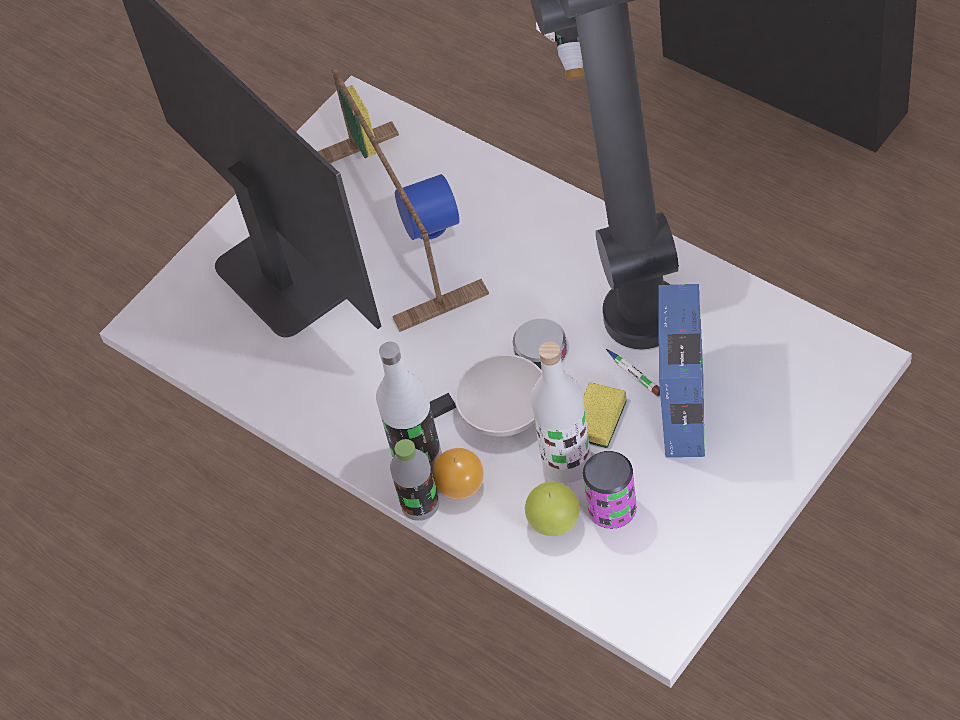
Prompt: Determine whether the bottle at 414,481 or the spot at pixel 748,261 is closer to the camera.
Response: The bottle at 414,481.

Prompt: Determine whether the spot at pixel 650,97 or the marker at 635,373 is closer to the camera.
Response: The marker at 635,373.

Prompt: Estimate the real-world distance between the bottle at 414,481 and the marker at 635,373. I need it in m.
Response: 0.42 m.

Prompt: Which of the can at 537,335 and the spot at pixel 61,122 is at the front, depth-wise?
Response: The can at 537,335.

